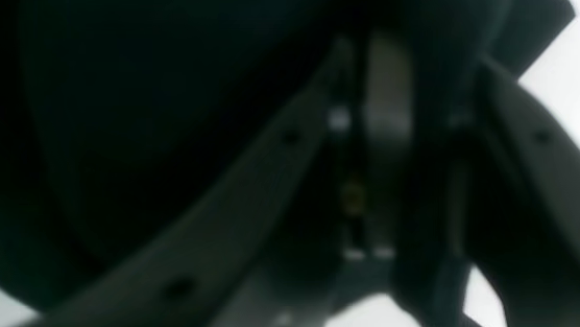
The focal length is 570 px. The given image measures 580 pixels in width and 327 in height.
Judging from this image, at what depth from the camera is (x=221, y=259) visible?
0.067m

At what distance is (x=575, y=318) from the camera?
61mm

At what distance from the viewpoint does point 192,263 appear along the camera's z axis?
0.067 meters

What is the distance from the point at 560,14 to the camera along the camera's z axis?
33.3 centimetres

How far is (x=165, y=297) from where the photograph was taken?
0.205ft
